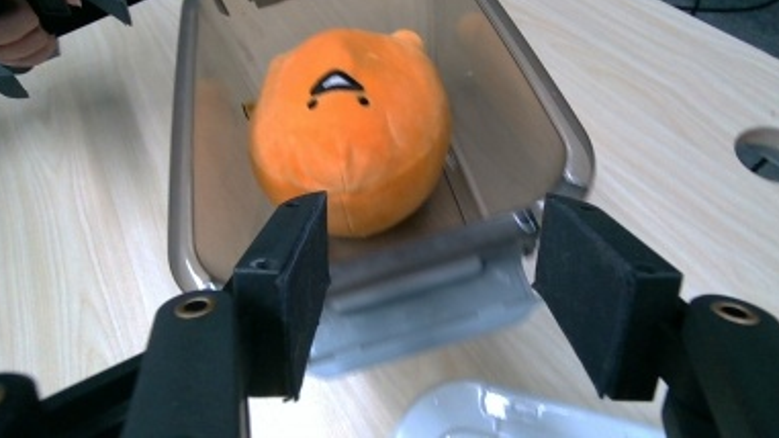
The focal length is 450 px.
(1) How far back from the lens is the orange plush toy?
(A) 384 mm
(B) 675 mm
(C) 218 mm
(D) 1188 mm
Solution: (C)
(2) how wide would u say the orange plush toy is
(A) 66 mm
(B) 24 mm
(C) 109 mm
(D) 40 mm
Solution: (C)
